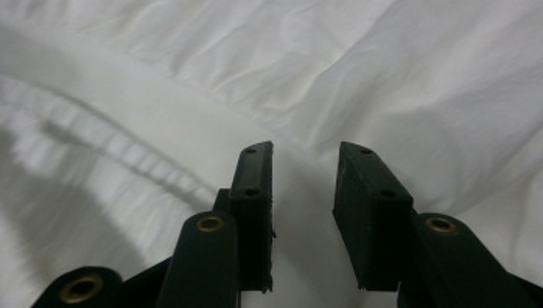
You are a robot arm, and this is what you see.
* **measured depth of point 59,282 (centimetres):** 6
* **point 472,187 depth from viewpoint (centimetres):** 15
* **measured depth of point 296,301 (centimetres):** 14
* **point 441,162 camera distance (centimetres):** 16
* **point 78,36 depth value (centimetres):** 26
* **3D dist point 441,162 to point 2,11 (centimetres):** 38
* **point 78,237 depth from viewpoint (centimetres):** 17
